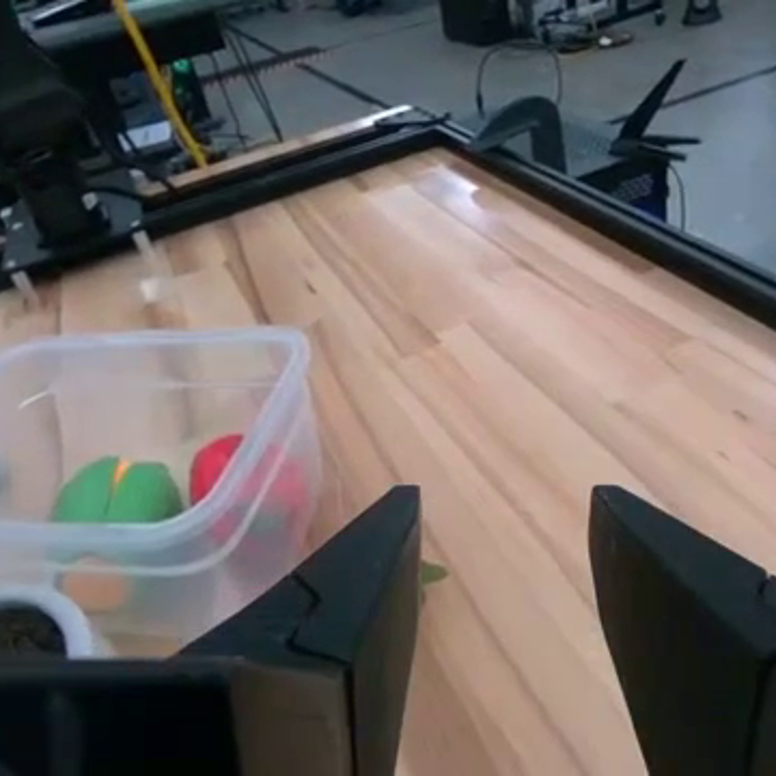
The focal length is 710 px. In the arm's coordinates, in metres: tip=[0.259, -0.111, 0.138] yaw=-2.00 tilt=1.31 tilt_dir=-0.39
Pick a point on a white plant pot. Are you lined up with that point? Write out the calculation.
White plant pot: at (3, 596)
Going straight down, the gripper lands: below the image
Error right in the image ~ -0.170 m
Error up in the image ~ 0.067 m
Image right, in the arm's axes = (cos(yaw), sin(yaw)) = (cos(-2.00), sin(-2.00)) = (-0.416, -0.909)
Image up, in the arm's axes = (-sin(yaw), cos(yaw)) = (0.909, -0.416)
Move = error right * image right + error up * image up = -0.170 * (-0.416, -0.909) + 0.067 * (0.909, -0.416) = (0.132, 0.127) m
Goal = tip + move = (0.259, -0.111) + (0.132, 0.127) = (0.391, 0.016) m
Distance to move = sqrt(0.132**2 + 0.127**2) = 0.183 m
Lined up (within 0.02 m)? 0.183 >= 0.02, so no
